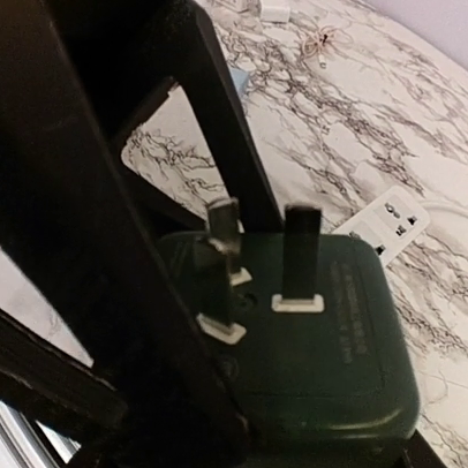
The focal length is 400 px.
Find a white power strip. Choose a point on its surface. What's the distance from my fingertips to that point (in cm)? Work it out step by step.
Where the fingertips would meet: pixel (242, 427), depth ≈ 9.4 cm
White power strip: pixel (393, 219), depth ≈ 32.4 cm
Ahead = object depth − fingertip depth = 32.4 − 9.4 = 23.0 cm
Right of the fingertips ≈ 13.2 cm
Down from the fingertips ≈ -5.7 cm
Distance = √(ahead² + right² + down²) = √(23.0² + 13.2² + (-5.7)²) = 27.1 cm
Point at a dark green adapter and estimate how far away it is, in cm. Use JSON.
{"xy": [317, 365], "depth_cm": 6.0}
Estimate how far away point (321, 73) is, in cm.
47.0
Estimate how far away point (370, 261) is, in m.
0.081
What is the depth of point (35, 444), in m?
0.224
